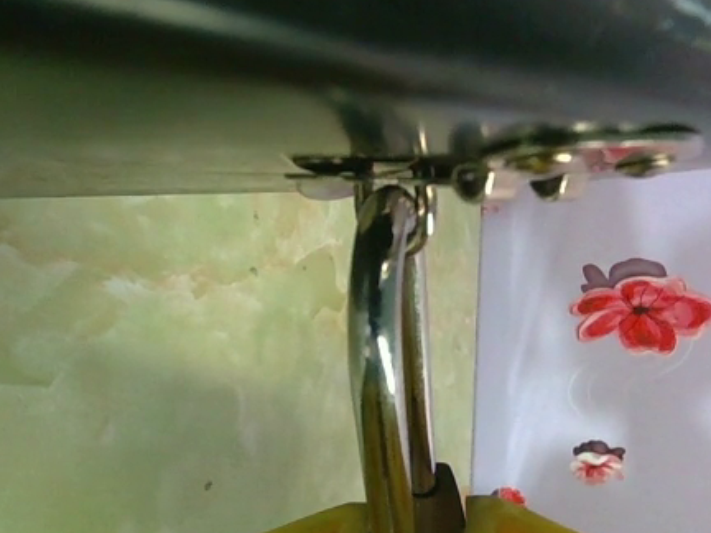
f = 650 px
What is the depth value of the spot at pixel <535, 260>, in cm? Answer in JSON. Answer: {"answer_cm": 60.6}
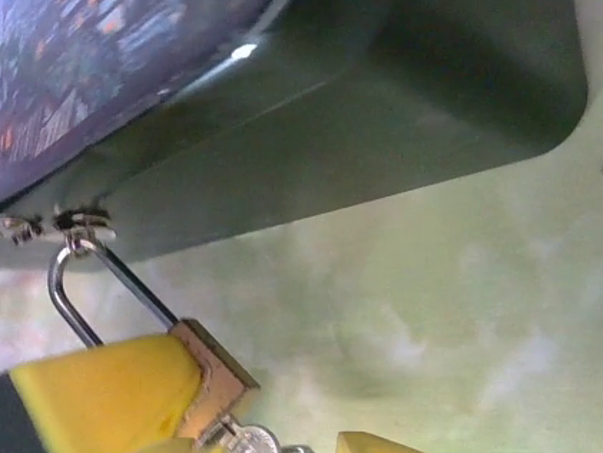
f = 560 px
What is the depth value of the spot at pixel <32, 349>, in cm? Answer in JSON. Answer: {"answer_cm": 32.3}
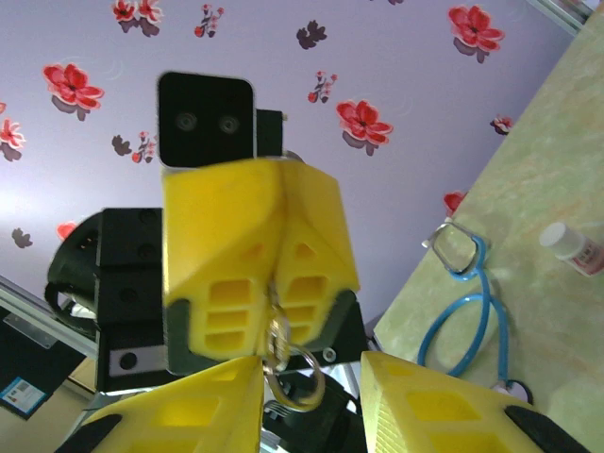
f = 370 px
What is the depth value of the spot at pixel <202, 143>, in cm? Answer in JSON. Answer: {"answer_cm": 15.9}
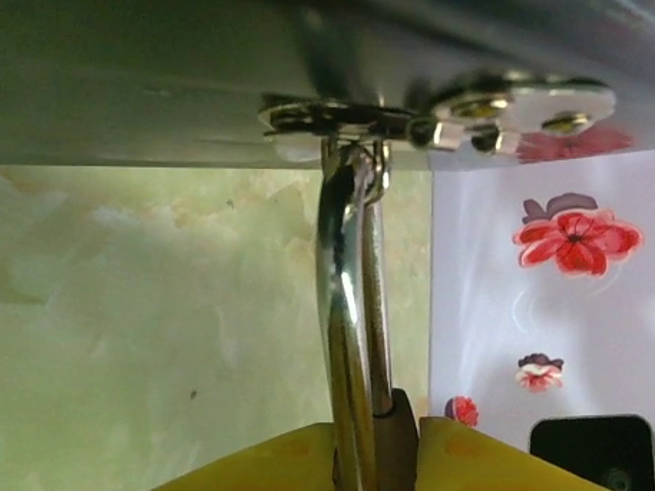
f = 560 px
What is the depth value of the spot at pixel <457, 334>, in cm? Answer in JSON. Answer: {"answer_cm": 57.6}
